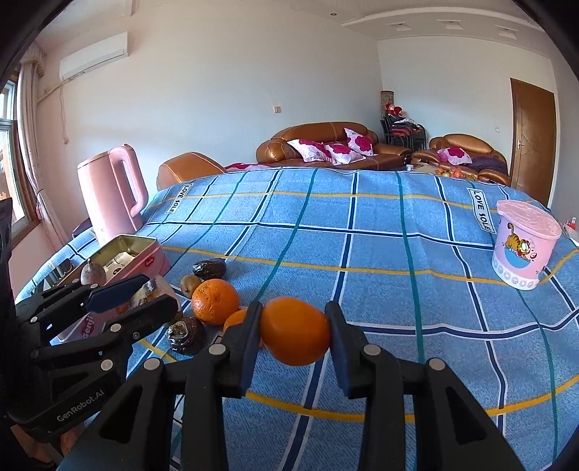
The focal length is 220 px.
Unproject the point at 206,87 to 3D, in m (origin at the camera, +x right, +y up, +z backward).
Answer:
(-0.936, 1.771, -1.816)

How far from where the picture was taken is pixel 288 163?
215.7 cm

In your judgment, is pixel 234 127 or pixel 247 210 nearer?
pixel 247 210

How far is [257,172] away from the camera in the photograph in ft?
1.460

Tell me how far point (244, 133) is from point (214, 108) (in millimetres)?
483

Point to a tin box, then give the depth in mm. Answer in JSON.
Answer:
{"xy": [144, 259], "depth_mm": 242}

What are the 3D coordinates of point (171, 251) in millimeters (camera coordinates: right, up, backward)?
(-197, -3, -325)

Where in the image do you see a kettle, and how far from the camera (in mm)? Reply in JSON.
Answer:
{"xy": [110, 191], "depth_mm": 360}

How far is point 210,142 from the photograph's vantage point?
214.4 centimetres

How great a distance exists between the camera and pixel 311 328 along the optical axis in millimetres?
96

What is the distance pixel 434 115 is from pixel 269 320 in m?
4.375

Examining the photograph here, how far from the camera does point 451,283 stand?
0.635 ft

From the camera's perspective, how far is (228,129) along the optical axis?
2199 mm

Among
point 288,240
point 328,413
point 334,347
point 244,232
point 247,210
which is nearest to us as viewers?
point 334,347

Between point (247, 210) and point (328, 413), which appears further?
point (247, 210)

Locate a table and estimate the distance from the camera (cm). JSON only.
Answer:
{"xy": [362, 232], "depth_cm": 29.6}

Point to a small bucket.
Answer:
(522, 246)

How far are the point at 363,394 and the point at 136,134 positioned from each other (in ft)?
8.301

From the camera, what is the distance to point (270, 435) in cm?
10.7

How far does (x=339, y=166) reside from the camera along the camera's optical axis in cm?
212.2

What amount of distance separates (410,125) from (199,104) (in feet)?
10.522
